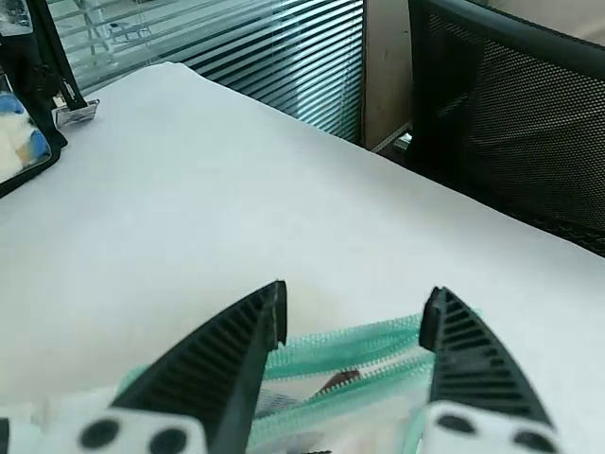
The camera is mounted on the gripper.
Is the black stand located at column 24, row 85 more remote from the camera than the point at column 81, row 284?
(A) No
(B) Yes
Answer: B
